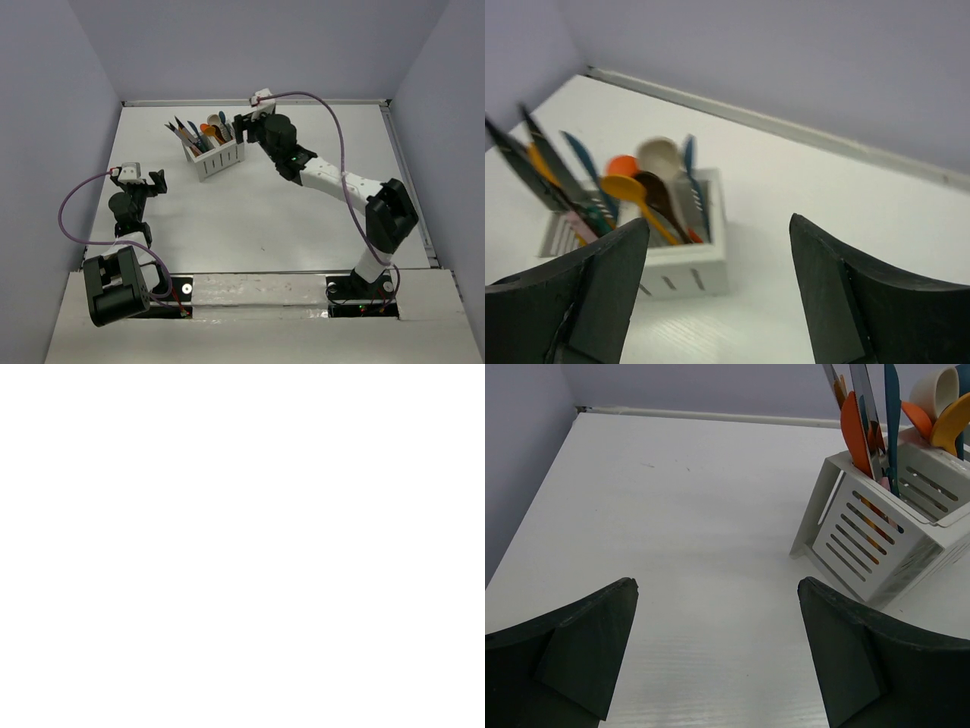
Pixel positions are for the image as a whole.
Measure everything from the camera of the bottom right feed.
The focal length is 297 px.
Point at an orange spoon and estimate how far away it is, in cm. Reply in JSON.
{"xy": [918, 418], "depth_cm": 23.6}
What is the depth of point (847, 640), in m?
0.09
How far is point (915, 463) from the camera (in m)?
0.26
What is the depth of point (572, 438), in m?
0.44
